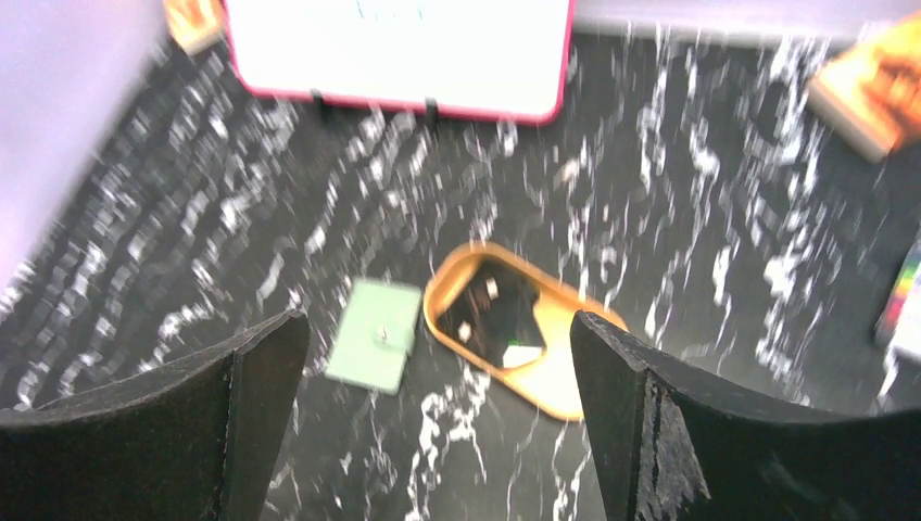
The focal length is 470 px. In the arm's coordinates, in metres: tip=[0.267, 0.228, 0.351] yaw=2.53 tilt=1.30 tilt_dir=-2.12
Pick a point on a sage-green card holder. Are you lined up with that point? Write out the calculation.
Sage-green card holder: at (375, 335)
Spot straight below the gripper: (516, 423)
Gap right in the image ≈ -0.136 m
Gap up in the image ≈ 0.086 m
Image right, in the arm's axes = (cos(yaw), sin(yaw)) = (cos(2.53), sin(2.53)) = (-0.819, 0.574)
Image up, in the arm's axes = (-sin(yaw), cos(yaw)) = (-0.574, -0.819)
Move = gap right × image right + gap up × image up = -0.136 × (-0.819, 0.574) + 0.086 × (-0.574, -0.819) = (0.062, -0.148) m
New position = tip + move = (0.267, 0.228) + (0.062, -0.148) = (0.329, 0.080) m
Distance to move = √(0.062² + (-0.148)²) = 0.160 m
Lined up (within 0.02 m)? 0.160 ≥ 0.02, so no
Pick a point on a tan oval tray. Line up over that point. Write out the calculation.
Tan oval tray: at (542, 380)
Spot straight below the gripper: (516, 423)
Gap right in the image ≈ 0.027 m
Gap up in the image ≈ 0.037 m
Image right, in the arm's axes = (cos(yaw), sin(yaw)) = (cos(2.53), sin(2.53)) = (-0.819, 0.574)
Image up, in the arm's axes = (-sin(yaw), cos(yaw)) = (-0.574, -0.819)
Move = gap right × image right + gap up × image up = 0.027 × (-0.819, 0.574) + 0.037 × (-0.574, -0.819) = (-0.043, -0.015) m
New position = tip + move = (0.267, 0.228) + (-0.043, -0.015) = (0.224, 0.213) m
Distance to move = √((-0.043)² + (-0.015)²) = 0.046 m
Lined up to begin with (within 0.02 m)? 0.046 ≥ 0.02, so no
